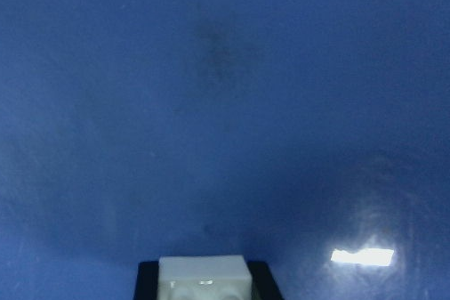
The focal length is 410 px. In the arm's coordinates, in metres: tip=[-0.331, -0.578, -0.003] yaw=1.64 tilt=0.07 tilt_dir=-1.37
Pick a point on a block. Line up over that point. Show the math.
Block: at (204, 291)
Where the gripper would land: (206, 282)
Error right in the picture ≈ 0.000 m
Error up in the picture ≈ 0.009 m, ignoring height (the point only appears below the landing spot because of the viewpoint)
Picture right, in the arm's axes = (cos(yaw), sin(yaw)) = (cos(1.64), sin(1.64)) = (-0.069, 0.998)
Picture up, in the arm's axes = (-sin(yaw), cos(yaw)) = (-0.998, -0.069)
Move = error right × picture right + error up × picture up = 0.000 × (-0.069, 0.998) + 0.009 × (-0.998, -0.069) = (-0.009, -0.001) m
New position = tip + move = (-0.331, -0.578) + (-0.009, -0.001) = (-0.340, -0.579) m
Length of the move = √((-0.009)² + (-0.001)²) = 0.009 m
Lined up already (within 0.02 m)? 0.009 < 0.02, so yes
